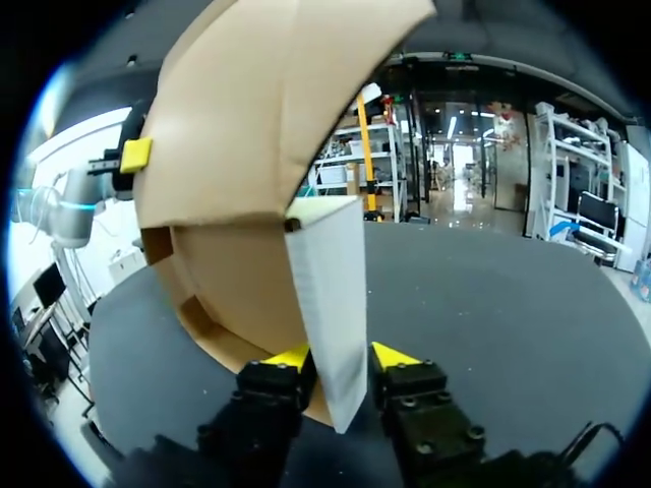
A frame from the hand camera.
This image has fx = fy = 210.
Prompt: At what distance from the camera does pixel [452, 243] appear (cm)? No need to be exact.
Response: 38 cm

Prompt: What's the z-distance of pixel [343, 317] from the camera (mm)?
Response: 73 mm

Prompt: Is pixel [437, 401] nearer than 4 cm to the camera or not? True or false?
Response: false

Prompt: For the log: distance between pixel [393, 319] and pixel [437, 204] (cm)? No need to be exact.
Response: 412 cm

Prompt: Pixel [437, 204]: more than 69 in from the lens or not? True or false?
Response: true

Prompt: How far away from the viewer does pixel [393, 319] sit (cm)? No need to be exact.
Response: 21 cm

